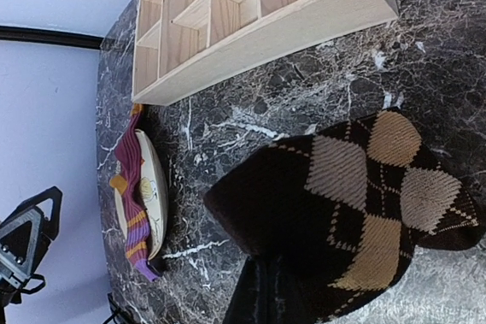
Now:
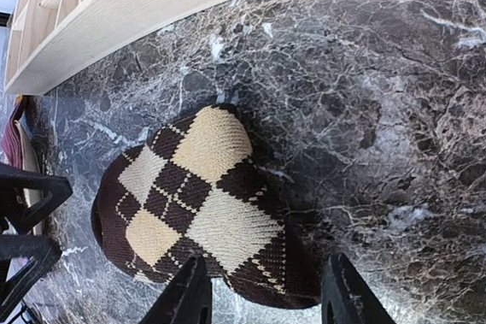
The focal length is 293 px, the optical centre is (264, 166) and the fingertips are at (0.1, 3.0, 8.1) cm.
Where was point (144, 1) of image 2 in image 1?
[322, 20]
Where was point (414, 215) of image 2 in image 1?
out of view
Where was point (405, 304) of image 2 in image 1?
out of view
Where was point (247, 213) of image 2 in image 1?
[439, 177]
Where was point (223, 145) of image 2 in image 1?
[406, 136]
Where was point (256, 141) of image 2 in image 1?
[421, 128]
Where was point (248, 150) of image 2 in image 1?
[419, 136]
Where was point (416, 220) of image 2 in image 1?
out of view
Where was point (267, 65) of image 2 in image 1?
[424, 73]
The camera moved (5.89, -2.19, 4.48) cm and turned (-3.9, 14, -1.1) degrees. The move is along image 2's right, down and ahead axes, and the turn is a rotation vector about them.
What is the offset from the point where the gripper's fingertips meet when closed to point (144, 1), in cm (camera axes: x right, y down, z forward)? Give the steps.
In image 1: (322, 20)
Lens distortion: too large to triangulate
Estimated depth ~ 12.7 cm
Right of the camera ~ -6.2 cm
Down from the camera ~ -8.6 cm
From the fingertips = (right, down, depth) - fingertips = (-6.2, -8.6, 12.7) - (0.1, 3.0, 8.1) = (-6.3, -11.6, 4.6) cm
If I closed now, would that point be between the fingertips? no
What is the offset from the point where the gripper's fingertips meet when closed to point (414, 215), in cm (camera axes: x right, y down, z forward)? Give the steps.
In image 1: out of view, so can't triangulate
Estimated depth ~ 10.1 cm
Right of the camera ~ 5.8 cm
Down from the camera ~ 1.9 cm
From the fingertips = (right, down, depth) - fingertips = (5.8, 1.9, 10.1) - (0.1, 3.0, 8.1) = (5.7, -1.1, 2.0) cm
If I closed now, would that point be between the fingertips? no
